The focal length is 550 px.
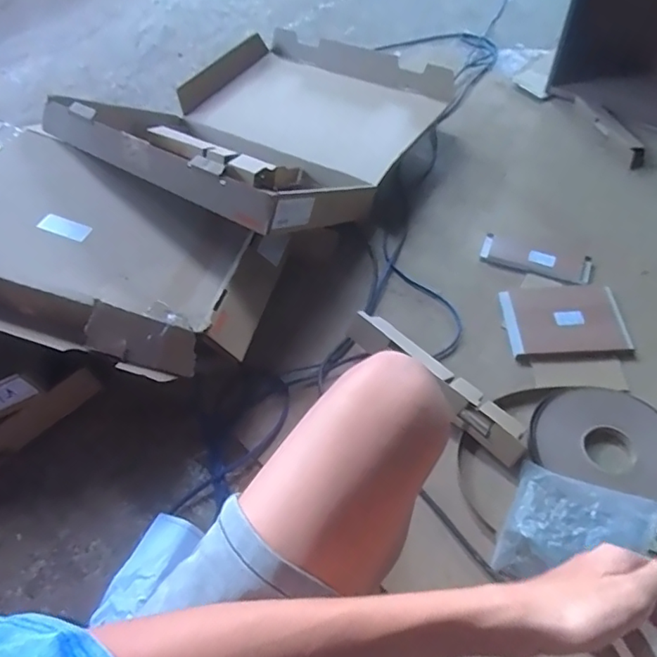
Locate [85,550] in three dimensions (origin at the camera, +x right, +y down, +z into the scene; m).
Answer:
(-0.383, 0.350, 0.863)

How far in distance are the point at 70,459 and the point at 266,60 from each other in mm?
1149

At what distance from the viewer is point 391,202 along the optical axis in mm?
1248

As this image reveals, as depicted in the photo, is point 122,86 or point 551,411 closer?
point 551,411

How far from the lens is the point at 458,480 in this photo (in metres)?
0.880

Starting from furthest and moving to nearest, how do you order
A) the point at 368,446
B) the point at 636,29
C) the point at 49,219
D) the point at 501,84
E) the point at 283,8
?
the point at 283,8
the point at 501,84
the point at 636,29
the point at 49,219
the point at 368,446

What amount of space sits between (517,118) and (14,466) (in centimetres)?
138.1

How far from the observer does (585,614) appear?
307 millimetres

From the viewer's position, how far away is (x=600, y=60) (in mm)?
1404

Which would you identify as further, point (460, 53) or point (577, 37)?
point (460, 53)

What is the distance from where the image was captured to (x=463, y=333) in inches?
40.93

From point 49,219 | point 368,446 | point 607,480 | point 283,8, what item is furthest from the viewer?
point 283,8

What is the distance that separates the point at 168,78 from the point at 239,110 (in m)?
0.385

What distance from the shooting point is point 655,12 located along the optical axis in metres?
1.329

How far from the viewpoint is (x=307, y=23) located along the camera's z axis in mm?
1792

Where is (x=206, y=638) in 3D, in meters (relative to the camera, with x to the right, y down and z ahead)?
(-0.067, 0.171, 0.302)

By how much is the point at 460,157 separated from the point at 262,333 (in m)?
0.711

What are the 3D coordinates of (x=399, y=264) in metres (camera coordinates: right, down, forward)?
(0.149, -0.135, 1.150)

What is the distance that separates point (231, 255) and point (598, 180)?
88.1cm

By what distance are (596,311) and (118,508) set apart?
0.923 meters

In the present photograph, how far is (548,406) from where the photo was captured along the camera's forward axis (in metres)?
0.919

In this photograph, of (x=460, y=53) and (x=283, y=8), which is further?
(x=283, y=8)

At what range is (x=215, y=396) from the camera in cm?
97.2
